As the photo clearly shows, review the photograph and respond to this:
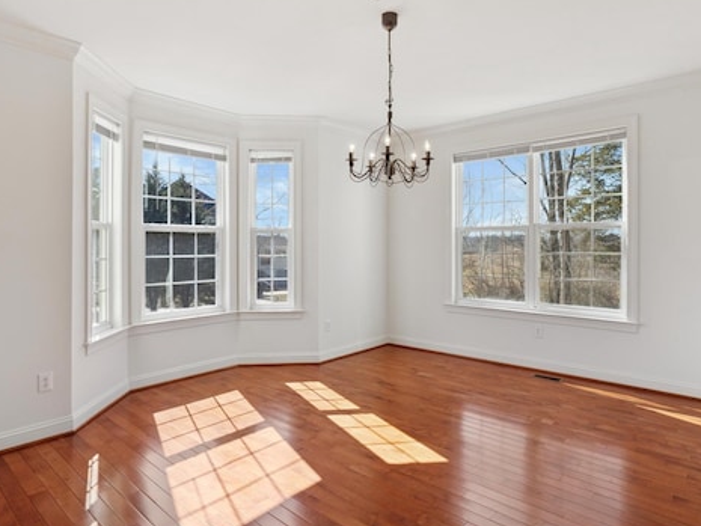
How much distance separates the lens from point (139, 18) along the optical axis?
2.81 m

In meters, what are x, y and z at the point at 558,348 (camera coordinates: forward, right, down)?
(4.56, 2.07, 0.85)

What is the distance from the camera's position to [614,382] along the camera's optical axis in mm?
4207

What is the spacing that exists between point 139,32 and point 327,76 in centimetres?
141

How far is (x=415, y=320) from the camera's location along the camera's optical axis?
575 centimetres

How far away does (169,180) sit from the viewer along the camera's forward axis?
4.45 metres

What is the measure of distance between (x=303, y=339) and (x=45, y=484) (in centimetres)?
273

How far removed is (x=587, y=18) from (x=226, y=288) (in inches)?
154

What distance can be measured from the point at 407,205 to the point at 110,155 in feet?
10.8

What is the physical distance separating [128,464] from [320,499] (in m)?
1.22

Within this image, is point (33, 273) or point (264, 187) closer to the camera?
point (33, 273)

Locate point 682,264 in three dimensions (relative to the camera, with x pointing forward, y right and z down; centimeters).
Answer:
(379, 278, 1)

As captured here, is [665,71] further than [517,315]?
No

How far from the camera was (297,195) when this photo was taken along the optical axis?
5.00 meters

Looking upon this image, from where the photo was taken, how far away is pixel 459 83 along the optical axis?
3.89 meters

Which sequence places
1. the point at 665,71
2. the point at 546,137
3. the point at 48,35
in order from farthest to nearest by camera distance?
the point at 546,137
the point at 665,71
the point at 48,35

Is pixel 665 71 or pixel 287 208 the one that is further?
pixel 287 208

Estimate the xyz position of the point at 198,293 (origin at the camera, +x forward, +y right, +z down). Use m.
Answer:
(4.73, -1.53, 0.30)

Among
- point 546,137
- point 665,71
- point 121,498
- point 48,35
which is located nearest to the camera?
point 121,498

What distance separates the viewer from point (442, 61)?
3396mm

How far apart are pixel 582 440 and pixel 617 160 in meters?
2.58

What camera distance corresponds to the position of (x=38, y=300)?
123 inches

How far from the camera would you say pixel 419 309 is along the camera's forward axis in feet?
18.7
